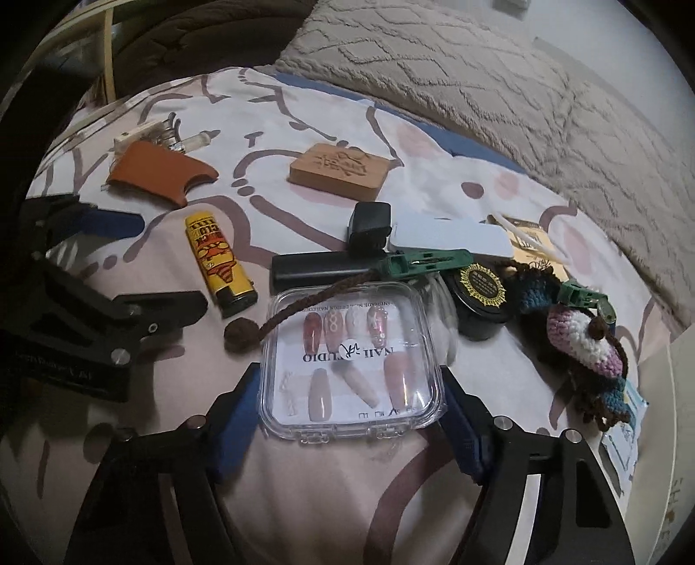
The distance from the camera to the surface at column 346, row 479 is 0.086 m.
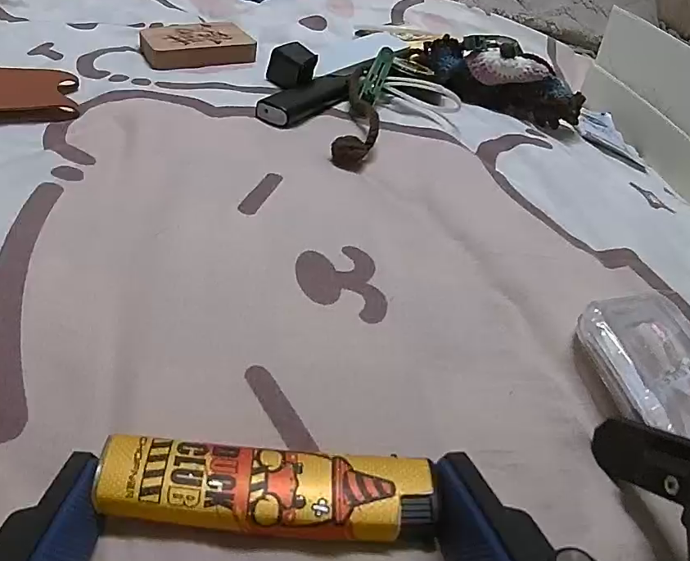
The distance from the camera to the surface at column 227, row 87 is 0.281 m.
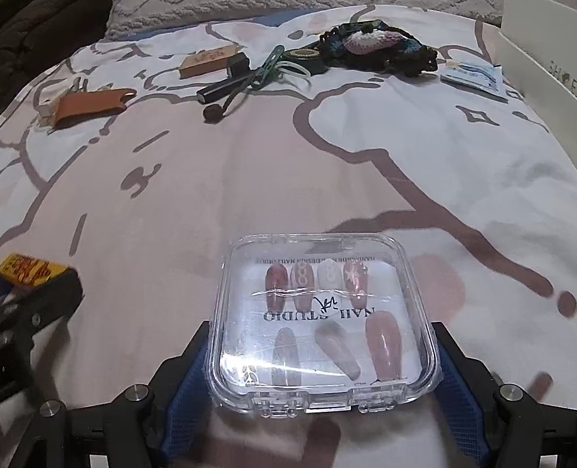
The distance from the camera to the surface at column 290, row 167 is 0.193 m.
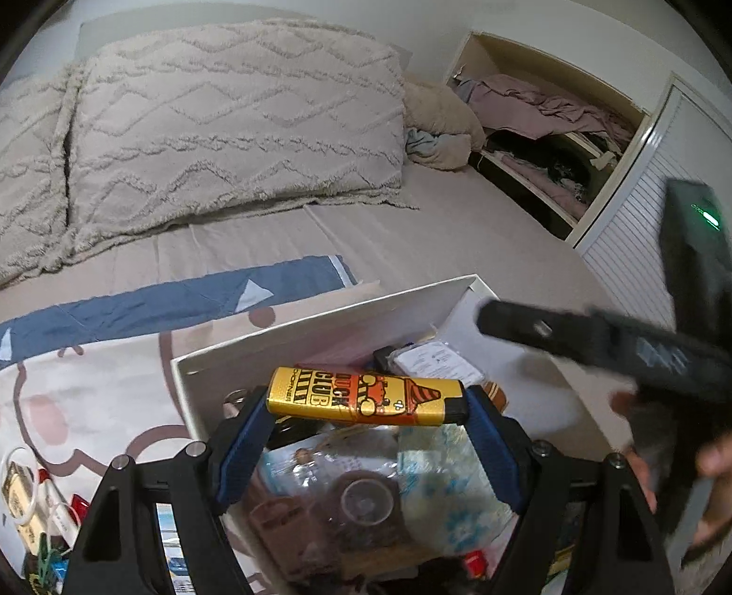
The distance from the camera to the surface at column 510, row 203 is 0.874 m.
